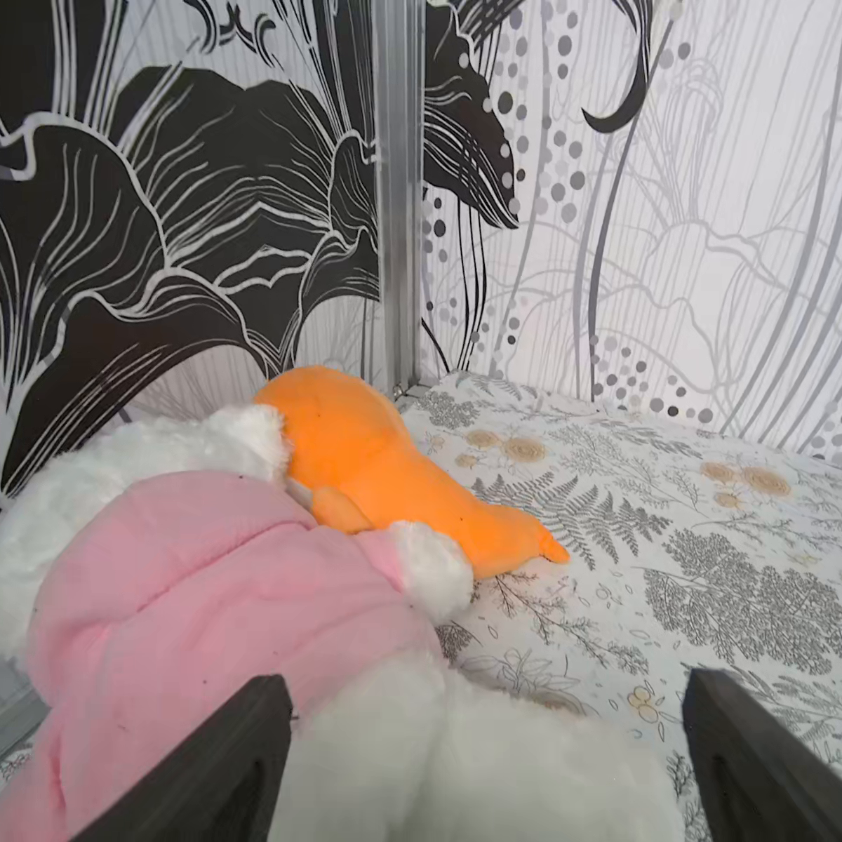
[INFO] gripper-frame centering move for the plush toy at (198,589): Left by 9.2 cm / down by 2.7 cm.
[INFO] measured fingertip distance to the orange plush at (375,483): 18.9 cm.
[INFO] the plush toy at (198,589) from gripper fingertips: 11.0 cm.
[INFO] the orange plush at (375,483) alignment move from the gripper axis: Left by 6.0 cm / down by 6.4 cm.
